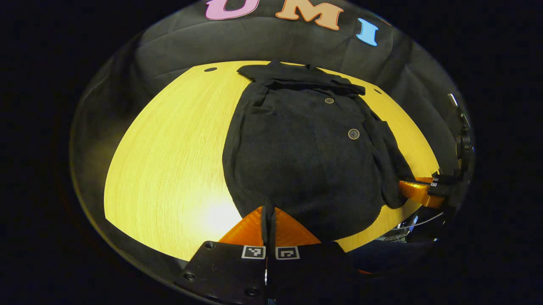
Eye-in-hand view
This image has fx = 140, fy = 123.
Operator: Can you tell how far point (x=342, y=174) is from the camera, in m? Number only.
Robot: 0.154
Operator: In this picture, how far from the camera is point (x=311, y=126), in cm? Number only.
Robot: 20.3
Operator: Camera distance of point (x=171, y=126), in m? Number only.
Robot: 0.189
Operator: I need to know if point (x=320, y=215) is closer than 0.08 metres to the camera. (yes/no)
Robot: No.
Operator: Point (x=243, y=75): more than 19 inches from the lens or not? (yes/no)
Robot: No.
